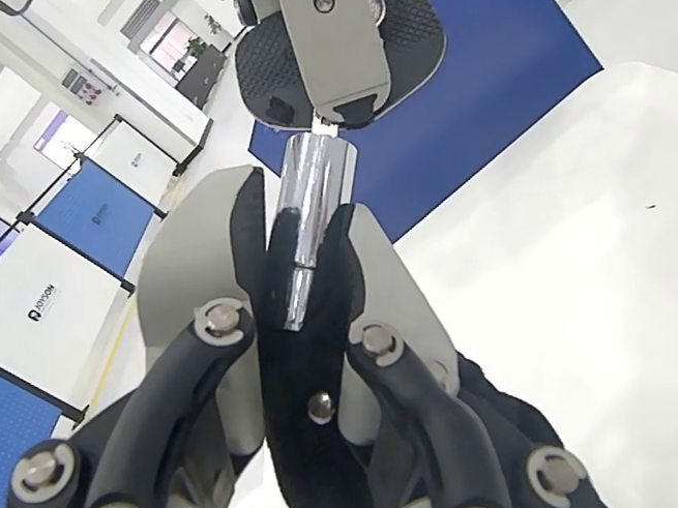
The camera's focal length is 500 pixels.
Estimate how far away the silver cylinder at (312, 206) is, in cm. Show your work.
Real size ≈ 5.3 cm
Opposite edges: (295, 329), (325, 125)
Apparent size = √((325 - 295)² + (329 - 125)²) = 206 px
Depth = focal length × real size / apparent size = 500 × 5.3 / 206 = 12.9 cm
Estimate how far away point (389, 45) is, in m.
0.138
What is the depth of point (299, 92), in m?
0.140
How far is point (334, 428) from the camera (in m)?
0.106
